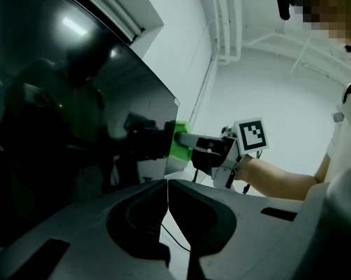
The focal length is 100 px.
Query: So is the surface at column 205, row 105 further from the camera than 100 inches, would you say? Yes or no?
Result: No
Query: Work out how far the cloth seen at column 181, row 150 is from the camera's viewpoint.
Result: Approximately 10 inches
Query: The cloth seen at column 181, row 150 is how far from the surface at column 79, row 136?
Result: Approximately 8 inches
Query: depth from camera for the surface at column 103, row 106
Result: Approximately 4 inches
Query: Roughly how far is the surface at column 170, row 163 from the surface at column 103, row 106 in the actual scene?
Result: Approximately 39 inches
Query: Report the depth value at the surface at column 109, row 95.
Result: Approximately 4 inches
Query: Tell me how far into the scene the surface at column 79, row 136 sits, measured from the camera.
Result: Approximately 3 inches
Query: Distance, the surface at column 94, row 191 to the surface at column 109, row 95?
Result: Approximately 4 inches
